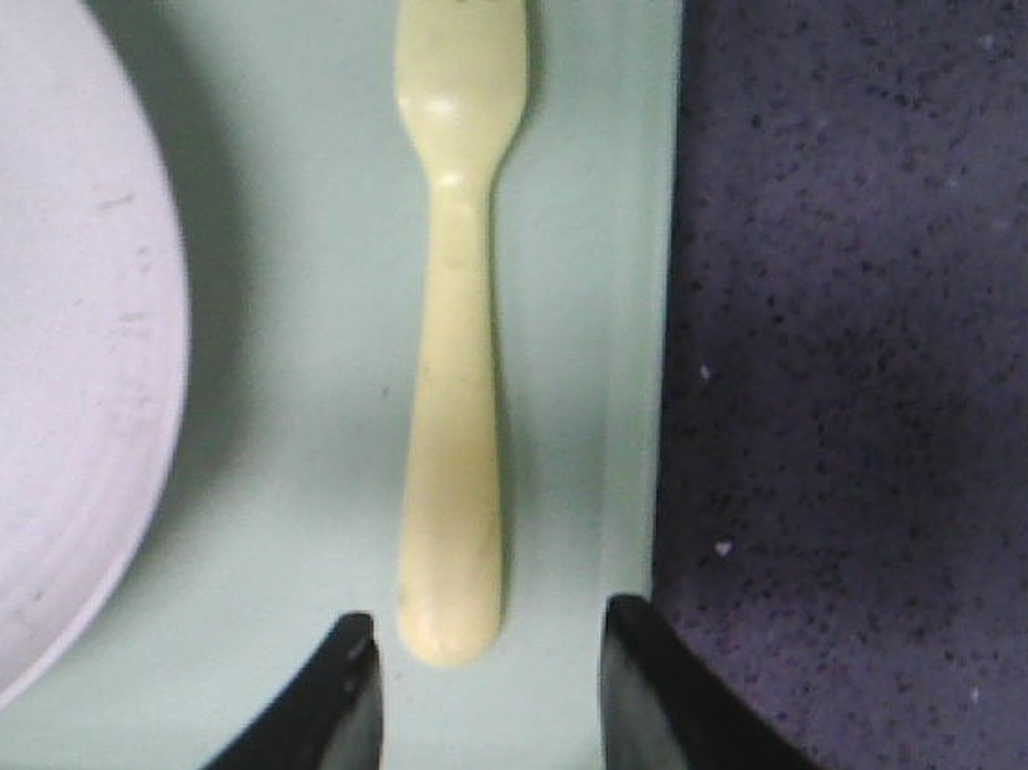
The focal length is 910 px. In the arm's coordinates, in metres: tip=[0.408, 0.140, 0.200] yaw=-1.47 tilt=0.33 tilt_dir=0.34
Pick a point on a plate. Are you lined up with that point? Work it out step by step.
Plate: at (41, 274)
Going straight down, the gripper lands at: (534, 560)
Error right in the picture: about -0.101 m
Error up in the picture: about 0.063 m
Picture right, in the arm's axes = (cos(yaw), sin(yaw)) = (cos(-1.47), sin(-1.47)) = (0.101, -0.995)
Picture up, in the arm's axes = (-sin(yaw), cos(yaw)) = (0.995, 0.101)
Move = error right * picture right + error up * picture up = -0.101 * (0.101, -0.995) + 0.063 * (0.995, 0.101) = (0.052, 0.107) m
Target = tip + move = (0.408, 0.140) + (0.052, 0.107) = (0.460, 0.247) m
Length of the move = sqrt(0.052^2 + 0.107^2) = 0.119 m
Lined up (within 0.02 m)? 0.119 >= 0.02, so no
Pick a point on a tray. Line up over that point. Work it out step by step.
Tray: at (298, 186)
Going straight down, the gripper lands at: (534, 560)
Error right in the picture: about -0.048 m
Error up in the picture: about 0.080 m
Picture right, in the arm's axes = (cos(yaw), sin(yaw)) = (cos(-1.47), sin(-1.47)) = (0.101, -0.995)
Picture up, in the arm's axes = (-sin(yaw), cos(yaw)) = (0.995, 0.101)
Move = error right * picture right + error up * picture up = -0.048 * (0.101, -0.995) + 0.080 * (0.995, 0.101) = (0.075, 0.056) m
Target = tip + move = (0.408, 0.140) + (0.075, 0.056) = (0.483, 0.196) m
Length of the move = sqrt(0.075^2 + 0.056^2) = 0.094 m
Lined up before moving (within 0.02 m)? 0.094 >= 0.02, so no
